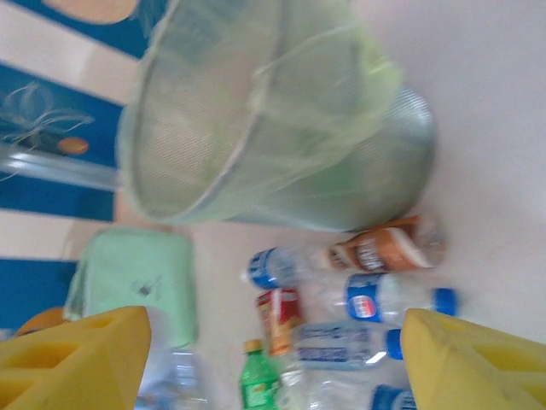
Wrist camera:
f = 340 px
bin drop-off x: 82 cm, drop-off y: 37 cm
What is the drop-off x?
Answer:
The drop-off x is 82 cm.
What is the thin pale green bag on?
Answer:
The mesh bin
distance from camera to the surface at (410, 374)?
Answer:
approx. 89 mm
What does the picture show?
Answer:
A gripper with yellow fingers faces a group of plastic bottles next to a lined mesh bin.
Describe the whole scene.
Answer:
A mesh bin with a thin pale green liner lies tipped over on a light surface, with several plastic bottles beside it. A mint green pouch-like item lies nearby, and blue and white stripes run along one side. Two yellow gripper fingers show at the bottom corners.
